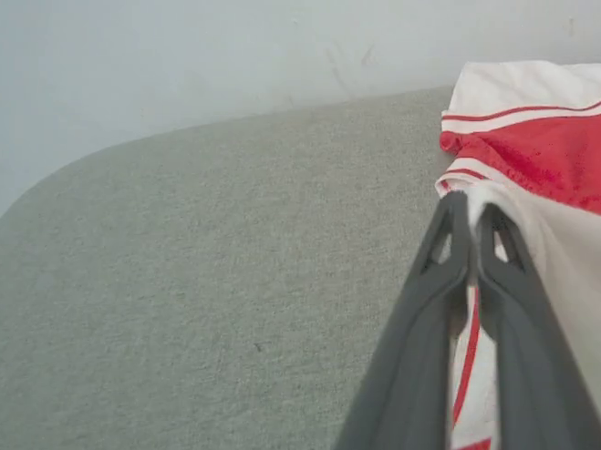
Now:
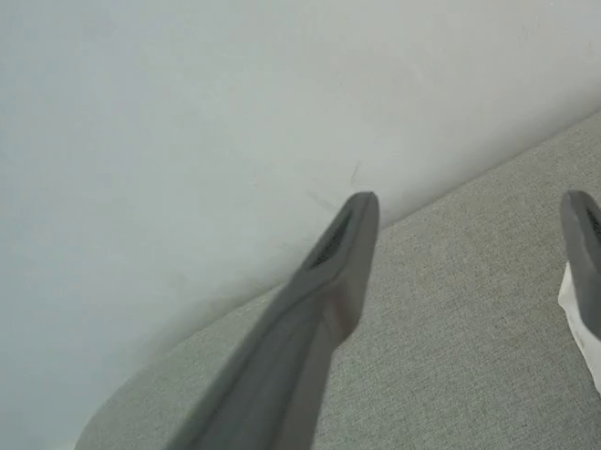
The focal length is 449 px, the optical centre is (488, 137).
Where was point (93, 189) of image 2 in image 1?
out of view
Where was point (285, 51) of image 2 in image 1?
out of view
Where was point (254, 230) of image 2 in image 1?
[275, 65]
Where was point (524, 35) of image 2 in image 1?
out of view
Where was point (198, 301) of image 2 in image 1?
[204, 124]
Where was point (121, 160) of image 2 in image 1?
out of view
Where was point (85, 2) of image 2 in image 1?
out of view
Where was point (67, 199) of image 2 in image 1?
out of view
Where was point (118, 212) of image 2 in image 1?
out of view
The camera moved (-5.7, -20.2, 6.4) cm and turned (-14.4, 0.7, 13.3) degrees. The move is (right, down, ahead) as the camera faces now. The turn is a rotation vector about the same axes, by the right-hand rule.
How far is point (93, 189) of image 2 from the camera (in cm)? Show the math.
Match in image 1: out of view, so can't triangulate
Depth ≈ 27.0 cm
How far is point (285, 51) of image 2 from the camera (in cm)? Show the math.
Match in image 1: out of view, so can't triangulate
Depth ≈ 25.6 cm
